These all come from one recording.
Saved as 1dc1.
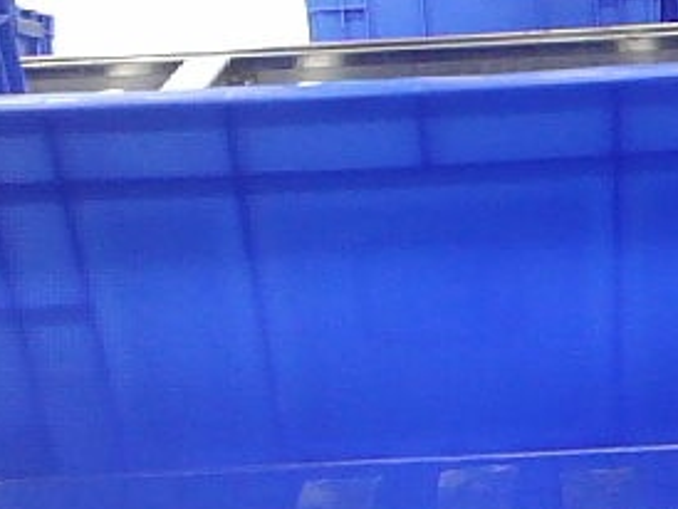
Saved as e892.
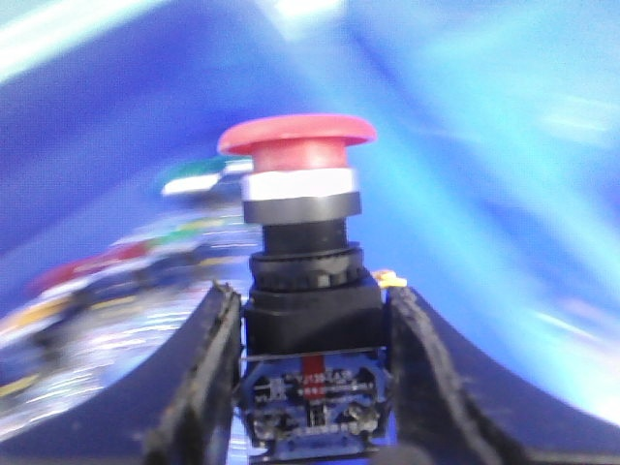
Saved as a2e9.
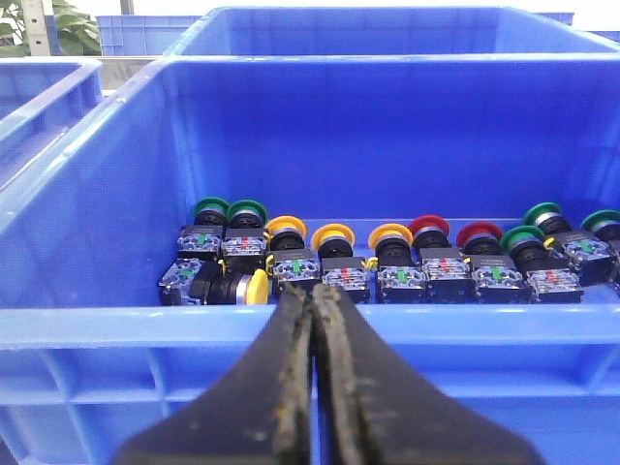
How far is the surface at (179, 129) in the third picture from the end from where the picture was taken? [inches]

It's 17.9 inches away.

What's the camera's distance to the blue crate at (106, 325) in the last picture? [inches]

It's roughly 5.5 inches from the lens.

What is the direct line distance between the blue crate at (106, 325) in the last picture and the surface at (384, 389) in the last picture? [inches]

roughly 3.9 inches

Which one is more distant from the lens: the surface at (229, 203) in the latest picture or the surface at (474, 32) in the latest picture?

The surface at (474, 32) in the latest picture.

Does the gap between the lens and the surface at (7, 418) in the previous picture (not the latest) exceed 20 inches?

no

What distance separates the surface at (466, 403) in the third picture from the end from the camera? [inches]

19.1 inches from the camera.

